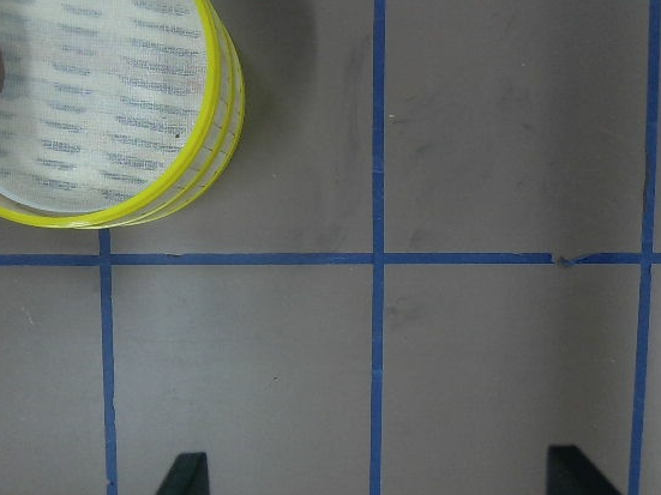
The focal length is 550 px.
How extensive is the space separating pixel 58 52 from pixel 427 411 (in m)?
0.420

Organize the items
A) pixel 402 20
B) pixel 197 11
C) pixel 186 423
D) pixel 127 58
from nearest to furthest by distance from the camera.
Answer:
pixel 197 11 → pixel 127 58 → pixel 402 20 → pixel 186 423

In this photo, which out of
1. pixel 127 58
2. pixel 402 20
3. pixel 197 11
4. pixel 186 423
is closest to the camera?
pixel 197 11

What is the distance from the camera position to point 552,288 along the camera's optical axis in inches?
19.42

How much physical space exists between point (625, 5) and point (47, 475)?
2.195ft

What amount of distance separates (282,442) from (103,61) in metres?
0.353

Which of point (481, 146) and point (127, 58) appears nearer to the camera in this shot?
point (127, 58)

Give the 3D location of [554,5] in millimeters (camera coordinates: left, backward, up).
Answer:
(-192, -474, 208)

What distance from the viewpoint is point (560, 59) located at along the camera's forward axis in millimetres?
478

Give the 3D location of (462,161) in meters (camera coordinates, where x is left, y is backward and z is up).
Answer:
(-0.116, -0.487, 0.076)

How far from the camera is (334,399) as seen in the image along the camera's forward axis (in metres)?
0.506

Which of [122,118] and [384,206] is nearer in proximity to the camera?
[122,118]

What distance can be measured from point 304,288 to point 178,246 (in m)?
0.119

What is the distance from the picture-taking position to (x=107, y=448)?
514mm

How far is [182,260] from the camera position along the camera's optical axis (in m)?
0.499

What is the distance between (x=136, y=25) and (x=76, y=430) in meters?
0.361

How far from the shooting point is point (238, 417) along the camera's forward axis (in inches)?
20.04

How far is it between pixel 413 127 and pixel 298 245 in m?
0.145

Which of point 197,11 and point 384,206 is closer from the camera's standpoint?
point 197,11

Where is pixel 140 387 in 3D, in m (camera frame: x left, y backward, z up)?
(0.174, -0.509, -0.129)

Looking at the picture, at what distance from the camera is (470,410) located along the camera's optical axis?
50.4 cm

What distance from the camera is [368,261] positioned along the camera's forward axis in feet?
1.626

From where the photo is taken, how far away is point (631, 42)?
0.475m
